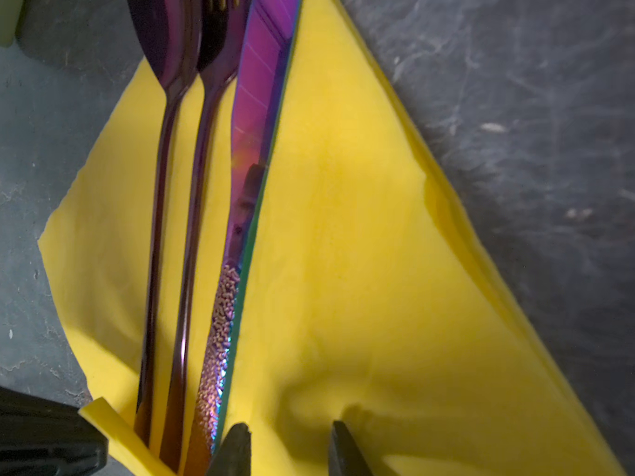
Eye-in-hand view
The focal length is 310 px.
With respect to the dark fork located at (215, 74), the fingertips show up on the right side of the frame.
Gripper direction (vertical, image) to get away from the dark fork located at (215, 74): down.
